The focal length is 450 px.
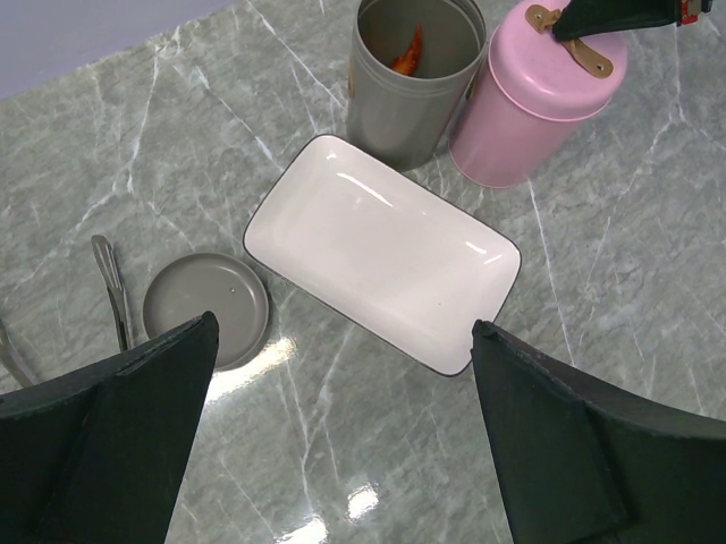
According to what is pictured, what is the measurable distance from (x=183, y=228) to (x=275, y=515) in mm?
292

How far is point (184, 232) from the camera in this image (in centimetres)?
45.3

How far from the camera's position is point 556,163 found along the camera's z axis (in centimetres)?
50.4

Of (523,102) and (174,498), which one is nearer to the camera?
(174,498)

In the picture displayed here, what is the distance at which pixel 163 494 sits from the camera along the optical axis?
0.11 meters

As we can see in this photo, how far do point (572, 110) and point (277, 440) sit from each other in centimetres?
38.3

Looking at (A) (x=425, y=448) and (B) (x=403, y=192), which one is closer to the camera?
(A) (x=425, y=448)

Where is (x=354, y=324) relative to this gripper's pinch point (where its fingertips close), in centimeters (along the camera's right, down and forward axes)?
(-0.1, 3.2, 29.8)

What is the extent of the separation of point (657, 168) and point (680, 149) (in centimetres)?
4.2

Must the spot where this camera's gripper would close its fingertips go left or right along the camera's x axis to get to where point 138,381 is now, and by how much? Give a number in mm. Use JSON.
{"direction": "left", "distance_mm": 44}

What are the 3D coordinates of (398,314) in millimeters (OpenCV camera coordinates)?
(37, 39, 439)

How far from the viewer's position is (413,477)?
0.42 meters

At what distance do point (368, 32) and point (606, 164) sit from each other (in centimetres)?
31.4

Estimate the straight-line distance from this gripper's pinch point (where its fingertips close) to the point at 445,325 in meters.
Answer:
0.31

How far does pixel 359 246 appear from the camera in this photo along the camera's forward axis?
0.45 metres

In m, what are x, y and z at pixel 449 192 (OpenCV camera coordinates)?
(0.097, -0.091, 0.486)

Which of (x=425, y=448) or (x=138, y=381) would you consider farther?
(x=425, y=448)

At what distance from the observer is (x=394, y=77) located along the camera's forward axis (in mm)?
339

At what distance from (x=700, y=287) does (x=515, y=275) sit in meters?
0.23

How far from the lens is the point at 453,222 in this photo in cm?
45.4

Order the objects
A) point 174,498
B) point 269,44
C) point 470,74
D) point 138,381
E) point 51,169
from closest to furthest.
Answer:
point 138,381, point 174,498, point 470,74, point 51,169, point 269,44

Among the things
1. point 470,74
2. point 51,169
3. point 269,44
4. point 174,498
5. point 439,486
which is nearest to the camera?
point 174,498

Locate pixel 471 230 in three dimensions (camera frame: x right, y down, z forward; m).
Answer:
(0.112, -0.045, 0.452)

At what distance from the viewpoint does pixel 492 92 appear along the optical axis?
14.49 inches

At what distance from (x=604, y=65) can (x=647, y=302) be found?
0.27 m

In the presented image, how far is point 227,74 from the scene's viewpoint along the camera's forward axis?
49.5cm

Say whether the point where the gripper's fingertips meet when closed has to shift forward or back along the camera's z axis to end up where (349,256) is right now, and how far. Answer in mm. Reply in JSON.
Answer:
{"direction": "forward", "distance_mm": 300}
